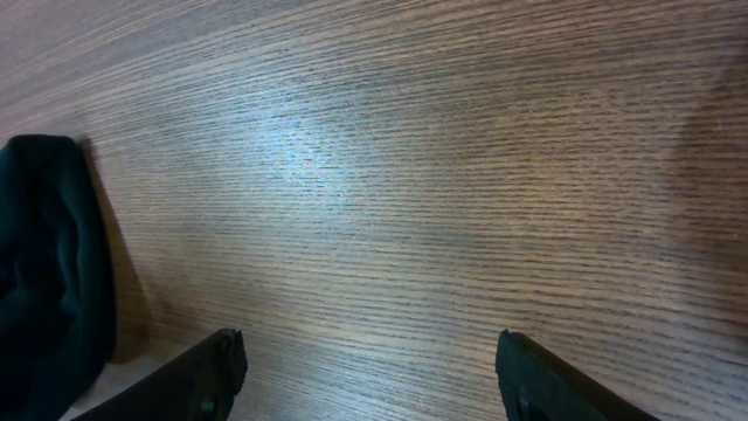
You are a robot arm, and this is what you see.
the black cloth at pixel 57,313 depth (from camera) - 0.263 m
